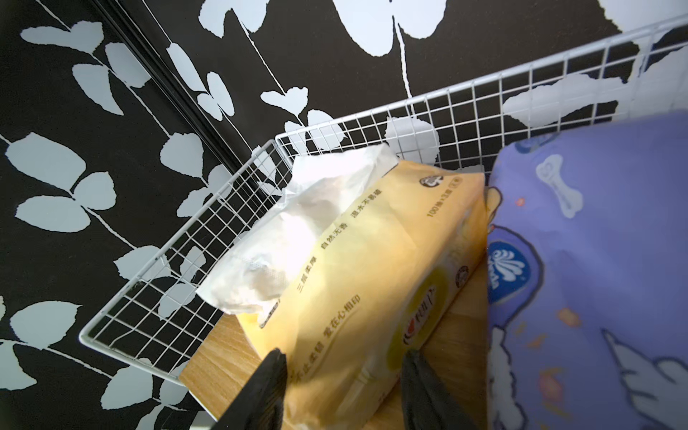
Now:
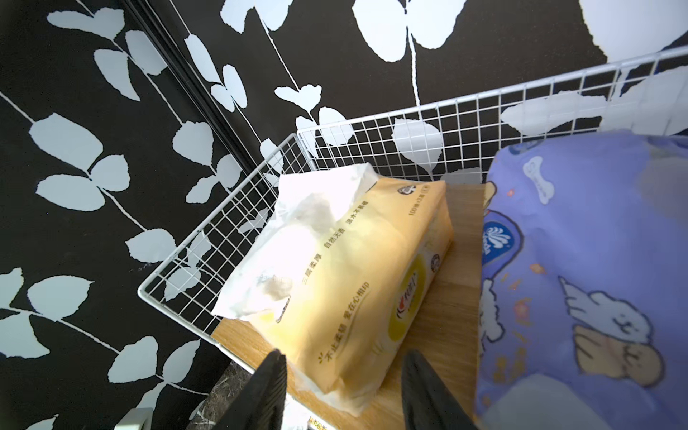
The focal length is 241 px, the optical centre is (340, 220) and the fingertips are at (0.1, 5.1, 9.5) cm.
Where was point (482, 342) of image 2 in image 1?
[495, 427]
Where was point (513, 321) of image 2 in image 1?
[539, 405]
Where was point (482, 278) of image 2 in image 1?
[490, 325]
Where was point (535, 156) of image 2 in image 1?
[552, 155]
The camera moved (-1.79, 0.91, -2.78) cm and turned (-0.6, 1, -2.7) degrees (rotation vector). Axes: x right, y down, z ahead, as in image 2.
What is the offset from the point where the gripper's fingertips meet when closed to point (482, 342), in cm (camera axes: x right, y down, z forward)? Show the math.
In image 1: (495, 427)
Lens distortion: small
Without the rotation = (495, 427) rotated by (0.6, -1, 2.7) degrees = (478, 427)
Parallax in y = 427 − 342 = 85 px
Pixels from centre = 427 − 220 = 207 px
Depth = (focal length × move down − pixels from centre × move ahead) ÷ parallax = (241 × 0.91 − 207 × (-2.78)) ÷ 85 = (219.31 − (-575.46)) ÷ 85 = 794.77 ÷ 85 = 9.4 cm
Right of the camera ≈ 5.5 cm
Down from the camera ≈ 4.4 cm
From the fingertips = (right, down, depth) − fingertips = (5.5, 4.4, 9.4) − (0.1, 5.1, 9.5) = (5.4, -0.7, -0.1) cm
If I closed now, would that point be between the fingertips? no
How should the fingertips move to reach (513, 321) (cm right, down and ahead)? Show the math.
In image 1: (539, 405)
Lens distortion: small
Without the rotation = (539, 405) rotated by (0.6, -1, 2.7) degrees = (522, 407)
Parallax in y = 407 − 321 = 86 px
Pixels from centre = 407 − 220 = 187 px
Depth = (focal length × move down − pixels from centre × move ahead) ÷ parallax = (241 × 0.91 − 187 × (-2.78)) ÷ 86 = (219.31 − (-519.86)) ÷ 86 = 739.17 ÷ 86 = 8.6 cm
Right of the camera ≈ 6.2 cm
Down from the camera ≈ 3.4 cm
From the fingertips = (right, down, depth) − fingertips = (6.2, 3.4, 8.6) − (0.1, 5.1, 9.5) = (6.1, -1.7, -0.9) cm
If I closed now, would that point be between the fingertips? no
